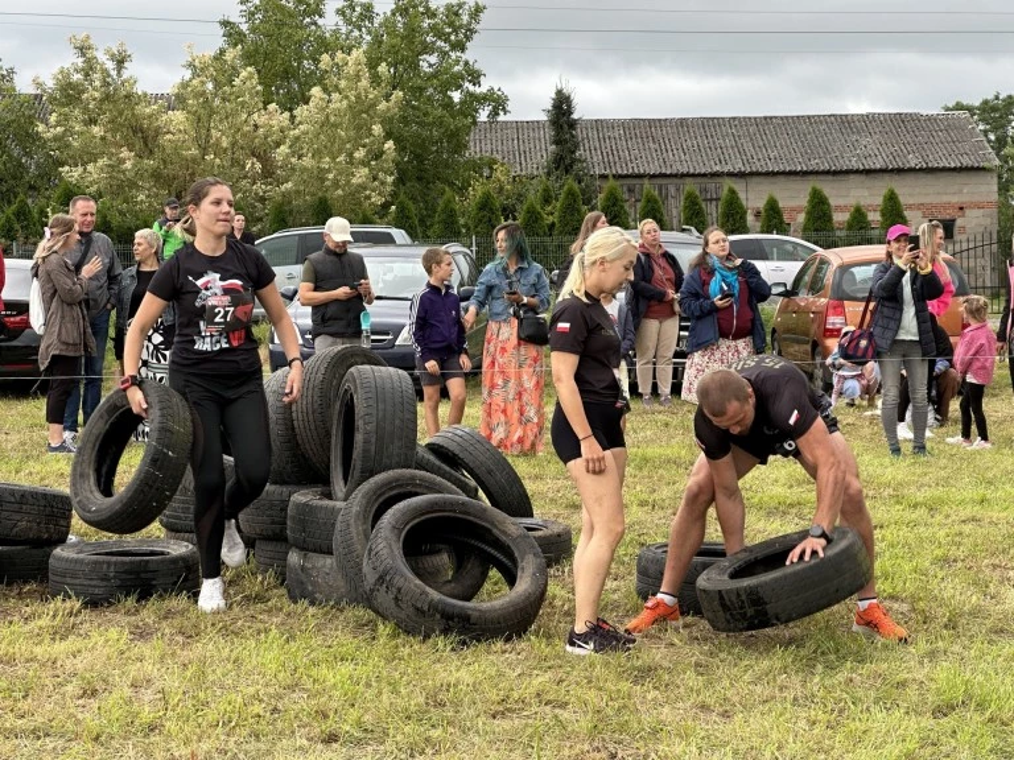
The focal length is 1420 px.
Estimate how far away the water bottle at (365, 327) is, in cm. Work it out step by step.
Edge pixels: (366, 307), (366, 348)
Physical span: about 32.9 cm
Span in pixels = 348 - 307 = 41 px
Depth = focal length * physical span / span in pixels = 1420 * 32.9 / 41 = 1139.5 cm
